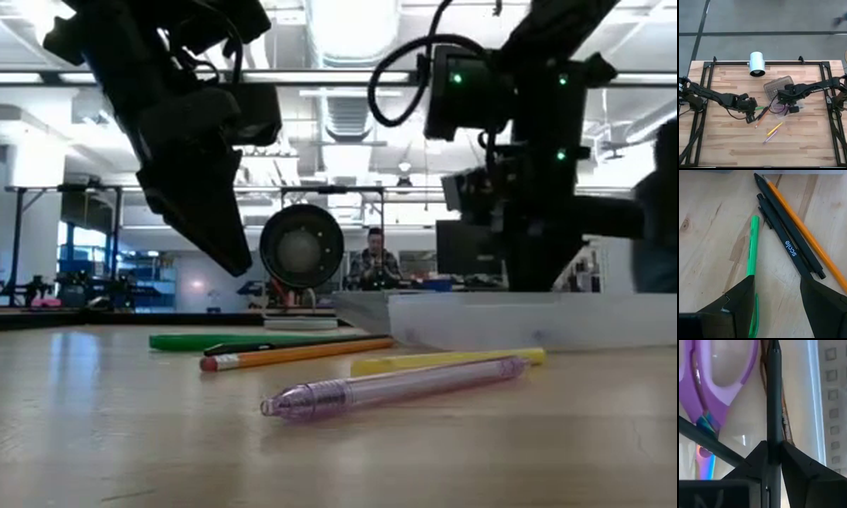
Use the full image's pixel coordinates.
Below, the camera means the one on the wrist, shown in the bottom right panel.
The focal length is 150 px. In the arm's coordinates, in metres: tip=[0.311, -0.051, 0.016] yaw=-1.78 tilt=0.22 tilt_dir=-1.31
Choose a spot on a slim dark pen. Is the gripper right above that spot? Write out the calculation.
Slim dark pen: at (774, 400)
Going straight down, the gripper lands at: (769, 437)
Offset right in the picture ≈ -0.002 m
Offset up in the picture ≈ 0.034 m
Picture right, in the arm's axes = (cos(yaw), sin(yaw)) = (cos(-1.78), sin(-1.78)) = (-0.208, -0.978)
Picture up, in the arm's axes = (-sin(yaw), cos(yaw)) = (0.978, -0.208)
Move = offset right × picture right + offset up × picture up = -0.002 × (-0.208, -0.978) + 0.034 × (0.978, -0.208) = (0.034, -0.005) m
Goal = tip + move = (0.311, -0.051) + (0.034, -0.005) = (0.345, -0.056) m
Length of the move = √(0.034² + (-0.005)²) = 0.034 m
Lined up (within 0.02 m)? 0.034 ≥ 0.02, so no
